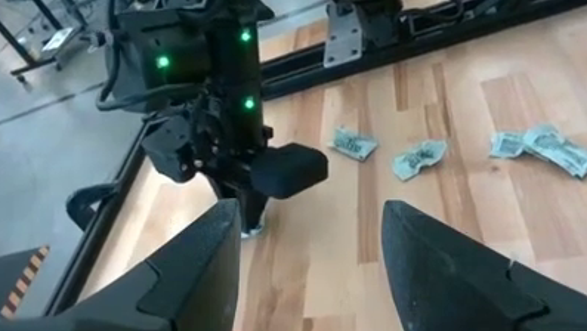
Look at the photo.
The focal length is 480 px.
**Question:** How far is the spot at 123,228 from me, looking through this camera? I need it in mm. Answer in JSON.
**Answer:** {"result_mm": 569}

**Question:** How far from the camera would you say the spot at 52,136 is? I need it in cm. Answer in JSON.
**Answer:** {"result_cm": 298.6}

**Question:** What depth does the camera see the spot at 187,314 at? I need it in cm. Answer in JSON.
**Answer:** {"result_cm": 6.3}

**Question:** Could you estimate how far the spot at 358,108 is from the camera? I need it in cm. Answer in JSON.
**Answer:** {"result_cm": 54.6}

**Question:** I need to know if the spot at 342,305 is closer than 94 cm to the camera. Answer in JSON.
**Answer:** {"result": true}

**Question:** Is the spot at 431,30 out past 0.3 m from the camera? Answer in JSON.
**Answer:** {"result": true}

